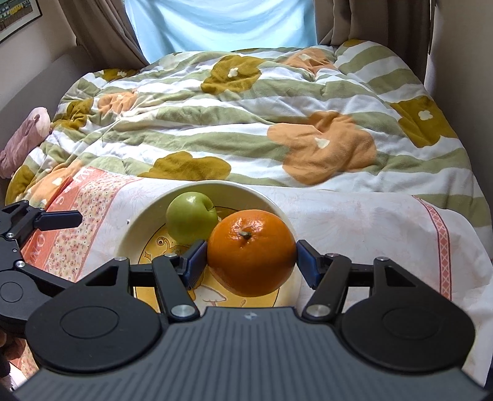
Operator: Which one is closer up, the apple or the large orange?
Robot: the large orange
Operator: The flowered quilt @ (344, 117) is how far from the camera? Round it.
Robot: 59 cm
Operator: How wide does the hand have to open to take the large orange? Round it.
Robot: 5 cm
